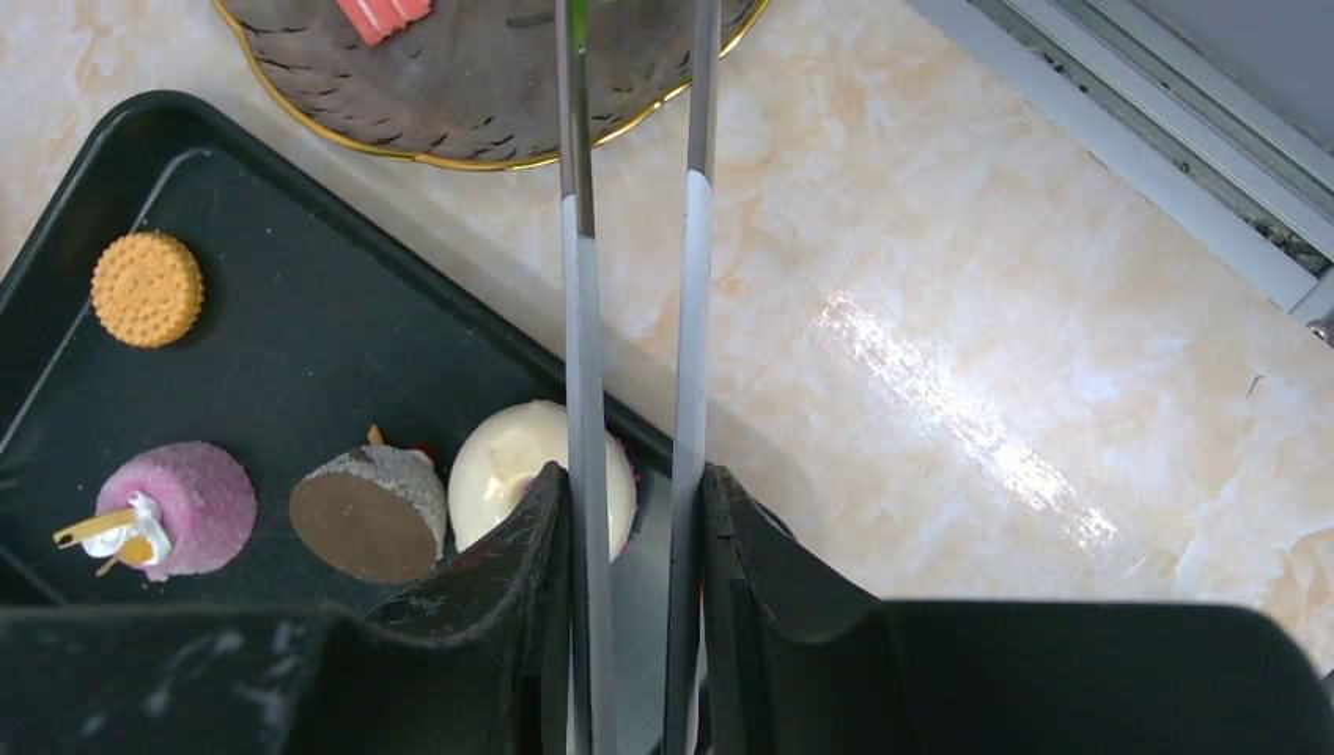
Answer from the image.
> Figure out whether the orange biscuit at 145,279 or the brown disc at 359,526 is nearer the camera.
the brown disc
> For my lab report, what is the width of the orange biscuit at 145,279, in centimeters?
roughly 4.8 cm
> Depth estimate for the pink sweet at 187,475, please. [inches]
roughly 10.6 in
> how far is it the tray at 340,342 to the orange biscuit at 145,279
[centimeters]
roughly 8.6 cm
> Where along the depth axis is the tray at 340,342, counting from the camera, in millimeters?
roughly 285 mm
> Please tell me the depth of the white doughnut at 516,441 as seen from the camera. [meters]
roughly 0.240 m
